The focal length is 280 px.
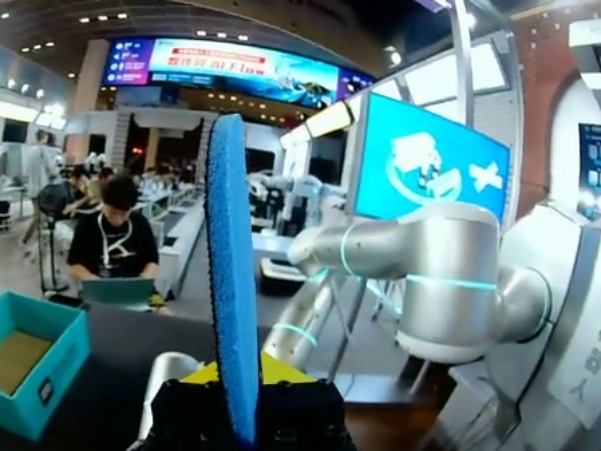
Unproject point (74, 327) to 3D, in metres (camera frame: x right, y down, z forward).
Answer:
(-0.535, 0.243, 0.487)

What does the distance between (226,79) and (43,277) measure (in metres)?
5.042

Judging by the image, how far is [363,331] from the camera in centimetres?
269.5

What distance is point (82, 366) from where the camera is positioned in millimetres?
506

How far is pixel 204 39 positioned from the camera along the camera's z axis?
4.969m

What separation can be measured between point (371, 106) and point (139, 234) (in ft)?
4.984

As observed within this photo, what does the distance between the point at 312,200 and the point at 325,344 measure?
1.573m

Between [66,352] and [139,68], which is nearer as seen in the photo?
[66,352]

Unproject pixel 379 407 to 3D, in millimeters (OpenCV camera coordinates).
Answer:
(563, 1140, 1506)

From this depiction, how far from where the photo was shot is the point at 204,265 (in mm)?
3639

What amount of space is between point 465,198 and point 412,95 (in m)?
2.754

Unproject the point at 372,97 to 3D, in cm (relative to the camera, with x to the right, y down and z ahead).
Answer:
(40.5, -67.8, 136.9)

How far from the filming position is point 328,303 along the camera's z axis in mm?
604

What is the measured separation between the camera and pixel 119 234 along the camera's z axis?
1.388 metres

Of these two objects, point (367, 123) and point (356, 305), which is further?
point (356, 305)

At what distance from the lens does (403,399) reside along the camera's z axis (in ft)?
5.325

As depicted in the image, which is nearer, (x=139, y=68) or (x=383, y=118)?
(x=383, y=118)

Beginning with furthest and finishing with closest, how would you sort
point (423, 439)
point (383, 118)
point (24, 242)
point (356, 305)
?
point (24, 242)
point (356, 305)
point (383, 118)
point (423, 439)

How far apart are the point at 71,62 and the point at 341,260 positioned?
7631 mm

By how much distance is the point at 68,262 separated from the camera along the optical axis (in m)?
1.234

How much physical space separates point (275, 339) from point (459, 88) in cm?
209.4

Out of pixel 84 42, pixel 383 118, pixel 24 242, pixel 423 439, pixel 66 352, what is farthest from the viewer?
pixel 84 42

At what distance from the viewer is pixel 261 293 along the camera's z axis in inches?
125.76
